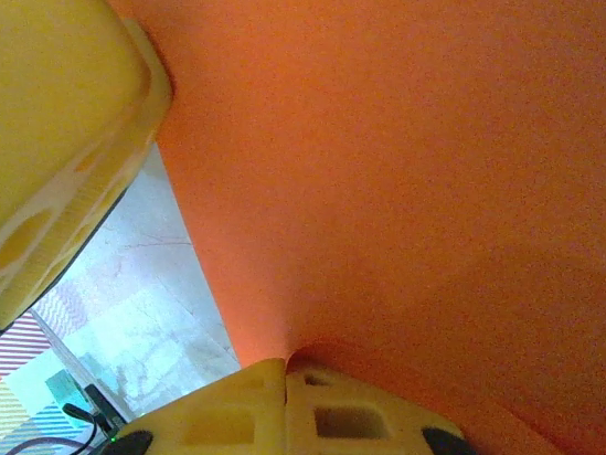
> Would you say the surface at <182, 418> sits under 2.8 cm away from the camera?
no
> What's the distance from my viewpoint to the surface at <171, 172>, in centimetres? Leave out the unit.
8.9
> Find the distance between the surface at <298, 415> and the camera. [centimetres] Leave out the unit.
6.7
